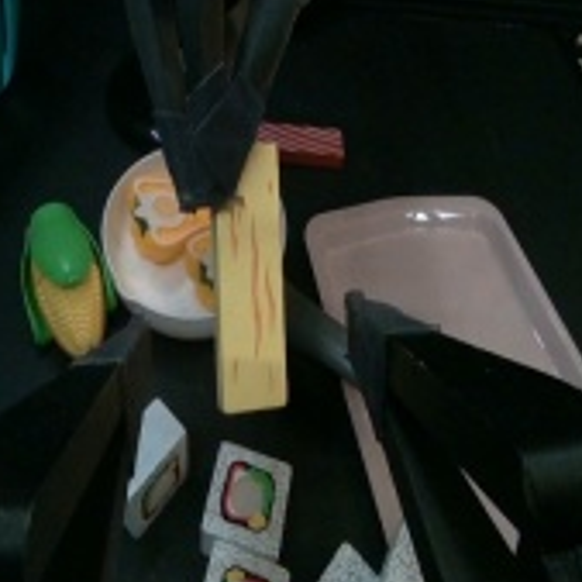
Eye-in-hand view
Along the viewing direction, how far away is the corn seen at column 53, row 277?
about 29.8 cm
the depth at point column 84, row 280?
about 30.2 cm
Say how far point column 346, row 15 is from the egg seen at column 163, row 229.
about 28.7 cm
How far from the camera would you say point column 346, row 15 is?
about 52.4 cm
